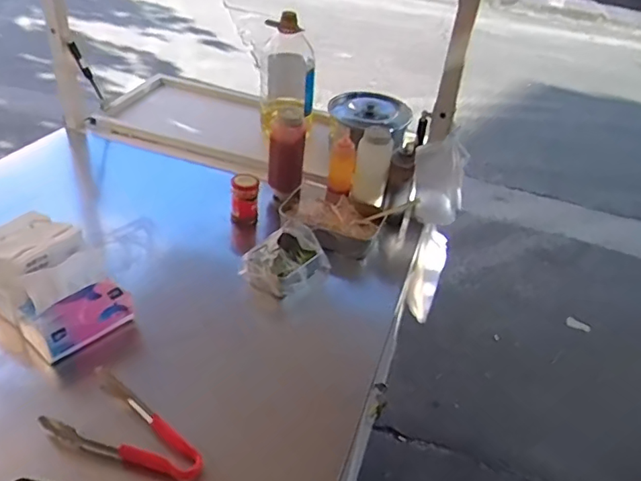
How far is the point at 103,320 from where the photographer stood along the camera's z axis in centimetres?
89.3

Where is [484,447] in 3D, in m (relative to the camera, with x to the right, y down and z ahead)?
(0.567, 0.713, 1.838)

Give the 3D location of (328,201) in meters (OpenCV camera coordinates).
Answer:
(0.018, -0.091, 1.258)

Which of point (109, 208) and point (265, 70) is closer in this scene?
point (265, 70)

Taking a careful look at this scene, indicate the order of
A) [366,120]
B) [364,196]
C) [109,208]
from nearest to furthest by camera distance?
1. [364,196]
2. [366,120]
3. [109,208]

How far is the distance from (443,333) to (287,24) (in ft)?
4.52

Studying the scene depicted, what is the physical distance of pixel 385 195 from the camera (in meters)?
1.24

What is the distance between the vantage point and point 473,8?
101.2 cm

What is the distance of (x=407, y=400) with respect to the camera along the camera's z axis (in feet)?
6.18

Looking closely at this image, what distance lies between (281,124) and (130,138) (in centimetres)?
60.4

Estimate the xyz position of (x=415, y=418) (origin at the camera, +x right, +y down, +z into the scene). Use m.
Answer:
(0.331, 0.619, 1.856)

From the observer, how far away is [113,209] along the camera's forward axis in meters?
1.70

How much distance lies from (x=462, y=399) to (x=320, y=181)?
1120 mm

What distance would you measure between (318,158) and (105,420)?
0.91m

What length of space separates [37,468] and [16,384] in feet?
0.43

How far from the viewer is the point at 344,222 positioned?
3.769 feet

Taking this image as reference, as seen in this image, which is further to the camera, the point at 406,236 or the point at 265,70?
the point at 265,70

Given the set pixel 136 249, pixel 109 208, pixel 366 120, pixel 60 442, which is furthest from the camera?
pixel 109 208

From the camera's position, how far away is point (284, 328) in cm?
109.5

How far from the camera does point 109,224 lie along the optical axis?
1.70 metres

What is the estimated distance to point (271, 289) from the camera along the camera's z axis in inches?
39.77

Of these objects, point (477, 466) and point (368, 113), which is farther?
point (477, 466)

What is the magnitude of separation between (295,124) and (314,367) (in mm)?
524
